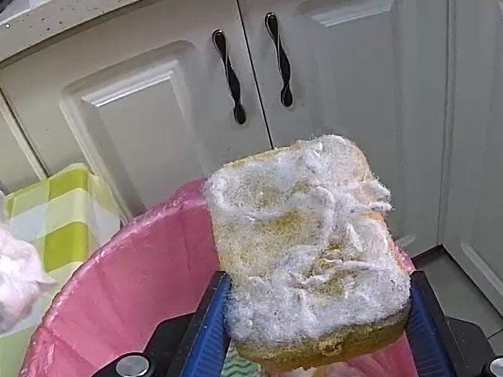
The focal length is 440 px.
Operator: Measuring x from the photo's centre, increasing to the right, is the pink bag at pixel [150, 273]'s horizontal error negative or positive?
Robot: negative
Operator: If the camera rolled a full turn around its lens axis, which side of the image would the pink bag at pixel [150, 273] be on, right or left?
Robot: left
